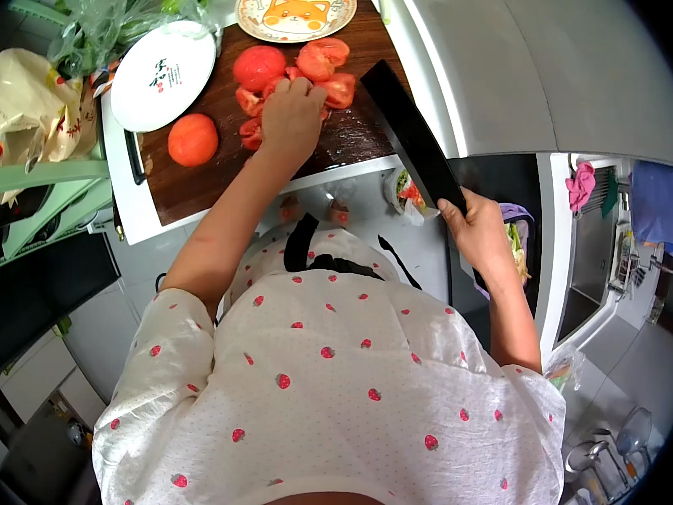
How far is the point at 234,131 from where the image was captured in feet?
1.071

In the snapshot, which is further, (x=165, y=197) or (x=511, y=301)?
(x=165, y=197)

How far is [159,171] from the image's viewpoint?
32.2 cm

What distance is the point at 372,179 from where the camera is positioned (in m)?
1.157

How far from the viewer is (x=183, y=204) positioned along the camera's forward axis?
34.5 cm

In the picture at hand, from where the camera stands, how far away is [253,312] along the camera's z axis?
0.621 feet

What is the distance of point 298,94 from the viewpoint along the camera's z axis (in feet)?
0.838

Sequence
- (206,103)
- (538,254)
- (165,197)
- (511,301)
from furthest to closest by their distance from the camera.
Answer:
(538,254), (165,197), (206,103), (511,301)

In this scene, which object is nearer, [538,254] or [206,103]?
[206,103]

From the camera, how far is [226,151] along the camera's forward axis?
33.4 cm

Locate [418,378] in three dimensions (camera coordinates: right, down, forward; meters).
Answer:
(0.056, 0.084, 0.153)

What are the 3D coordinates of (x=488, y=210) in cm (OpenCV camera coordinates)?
(15.6, -4.2, 23.0)

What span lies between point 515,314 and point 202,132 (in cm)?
43.9

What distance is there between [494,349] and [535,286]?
1.628 ft

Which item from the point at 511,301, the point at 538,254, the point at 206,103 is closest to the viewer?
the point at 511,301

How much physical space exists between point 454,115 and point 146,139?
487 millimetres

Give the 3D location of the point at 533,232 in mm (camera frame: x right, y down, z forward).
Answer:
(556, -55, 574)

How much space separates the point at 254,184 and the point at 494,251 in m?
0.257

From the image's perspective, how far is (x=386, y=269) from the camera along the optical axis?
37.3cm

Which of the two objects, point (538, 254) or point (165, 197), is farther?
point (538, 254)

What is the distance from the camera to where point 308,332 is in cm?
17.7

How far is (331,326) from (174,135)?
1.004 ft

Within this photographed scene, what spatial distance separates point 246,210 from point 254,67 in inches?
7.60
